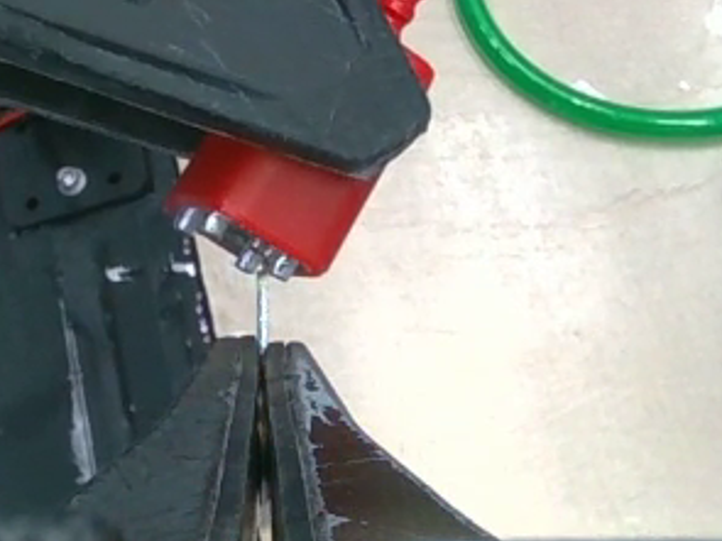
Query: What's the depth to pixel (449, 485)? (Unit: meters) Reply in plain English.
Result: In camera coordinates, pixel (449, 485) has a depth of 0.423 meters.
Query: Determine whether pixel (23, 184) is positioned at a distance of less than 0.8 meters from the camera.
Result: Yes
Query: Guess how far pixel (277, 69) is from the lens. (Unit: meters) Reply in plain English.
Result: Seen from the camera, pixel (277, 69) lies at a depth of 0.119 meters.
